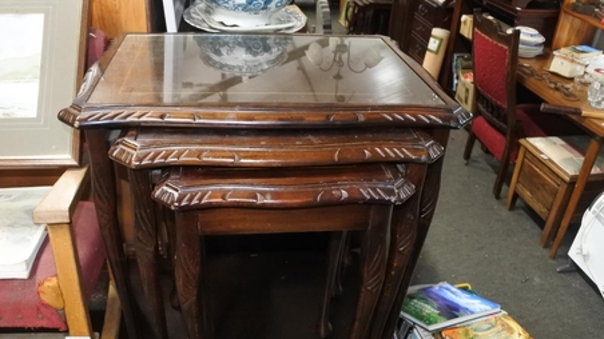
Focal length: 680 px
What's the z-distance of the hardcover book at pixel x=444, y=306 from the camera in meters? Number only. 1.65
